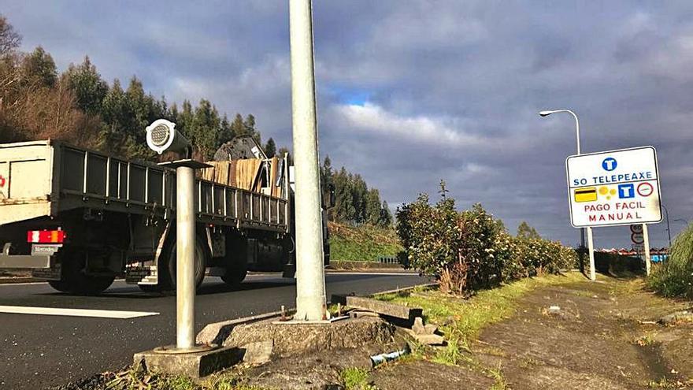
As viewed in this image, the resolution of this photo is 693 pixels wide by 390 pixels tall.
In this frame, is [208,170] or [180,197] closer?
[180,197]

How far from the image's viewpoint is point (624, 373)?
19.6 feet

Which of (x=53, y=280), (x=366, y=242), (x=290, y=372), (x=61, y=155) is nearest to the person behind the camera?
(x=290, y=372)

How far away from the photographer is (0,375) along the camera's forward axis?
165 inches

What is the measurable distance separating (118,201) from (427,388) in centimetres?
643

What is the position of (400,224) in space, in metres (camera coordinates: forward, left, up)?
(11.98, -1.20, -0.65)

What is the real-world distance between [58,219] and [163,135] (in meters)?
5.21

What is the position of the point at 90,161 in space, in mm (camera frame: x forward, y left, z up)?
(8258, 3920, 518)

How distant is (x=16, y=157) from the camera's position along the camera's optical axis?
7.88 metres

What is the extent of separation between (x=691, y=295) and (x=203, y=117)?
61291mm

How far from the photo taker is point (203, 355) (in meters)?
3.93

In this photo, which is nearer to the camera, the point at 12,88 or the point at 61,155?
the point at 61,155

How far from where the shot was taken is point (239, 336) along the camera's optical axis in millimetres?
4664

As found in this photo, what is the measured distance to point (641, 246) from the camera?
24.8 m

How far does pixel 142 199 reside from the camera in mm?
9328

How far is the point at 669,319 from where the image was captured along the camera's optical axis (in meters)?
8.91

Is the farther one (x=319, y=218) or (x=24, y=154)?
(x=24, y=154)

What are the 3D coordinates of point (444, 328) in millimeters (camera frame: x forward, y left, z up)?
(6699, -1216, -1651)

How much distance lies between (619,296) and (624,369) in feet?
32.0

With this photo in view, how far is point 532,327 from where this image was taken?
821 centimetres

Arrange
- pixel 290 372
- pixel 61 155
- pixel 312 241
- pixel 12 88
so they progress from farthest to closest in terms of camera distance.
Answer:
pixel 12 88
pixel 61 155
pixel 312 241
pixel 290 372

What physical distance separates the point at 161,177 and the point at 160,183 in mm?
104

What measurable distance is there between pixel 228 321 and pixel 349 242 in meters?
48.8
